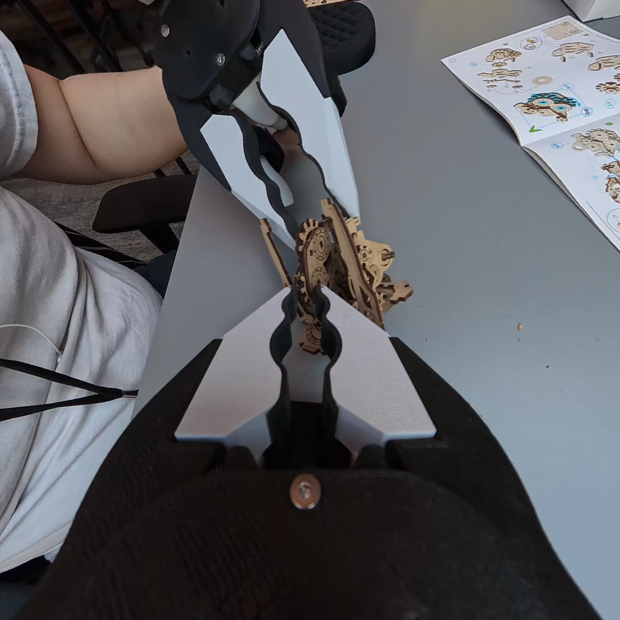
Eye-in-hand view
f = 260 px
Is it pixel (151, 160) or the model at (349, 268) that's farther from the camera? Pixel (151, 160)
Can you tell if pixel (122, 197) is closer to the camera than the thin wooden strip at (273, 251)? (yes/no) No
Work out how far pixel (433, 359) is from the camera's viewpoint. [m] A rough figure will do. Approx. 0.17 m
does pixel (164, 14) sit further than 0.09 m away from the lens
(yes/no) Yes
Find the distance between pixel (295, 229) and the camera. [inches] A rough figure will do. Approx. 6 in
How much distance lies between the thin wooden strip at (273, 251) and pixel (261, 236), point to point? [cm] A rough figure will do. Approx. 8 cm
